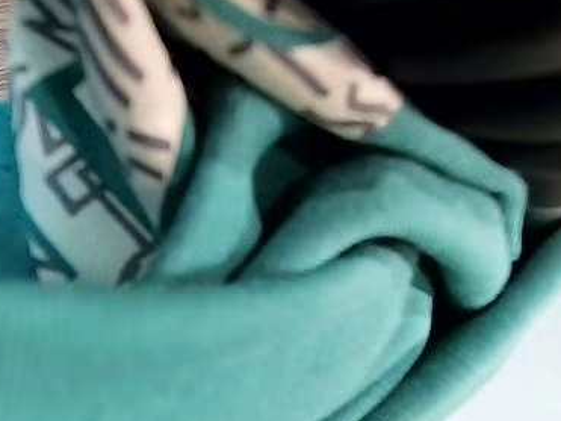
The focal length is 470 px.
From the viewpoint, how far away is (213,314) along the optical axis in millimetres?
62

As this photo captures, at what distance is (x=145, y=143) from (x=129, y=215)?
0.012 m

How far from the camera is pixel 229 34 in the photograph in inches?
2.47

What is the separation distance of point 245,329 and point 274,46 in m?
0.038

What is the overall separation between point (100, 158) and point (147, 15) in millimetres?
20

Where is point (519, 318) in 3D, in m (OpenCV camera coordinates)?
(0.039, 0.018, 0.080)

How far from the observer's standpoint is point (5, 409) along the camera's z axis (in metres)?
0.057

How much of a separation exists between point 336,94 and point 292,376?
41mm

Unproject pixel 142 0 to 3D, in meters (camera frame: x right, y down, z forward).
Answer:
(-0.018, -0.026, 0.062)

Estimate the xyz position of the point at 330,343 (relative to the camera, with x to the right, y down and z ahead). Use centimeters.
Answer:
(0.7, 2.0, 6.9)

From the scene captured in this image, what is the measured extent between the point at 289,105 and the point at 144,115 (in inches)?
0.77

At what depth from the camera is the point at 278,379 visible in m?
0.069

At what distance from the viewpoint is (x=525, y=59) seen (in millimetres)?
65

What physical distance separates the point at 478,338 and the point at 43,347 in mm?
66

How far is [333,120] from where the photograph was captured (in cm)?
6.6

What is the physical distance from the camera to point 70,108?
0.066m

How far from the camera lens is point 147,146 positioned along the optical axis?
63 mm

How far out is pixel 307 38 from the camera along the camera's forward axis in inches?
2.51
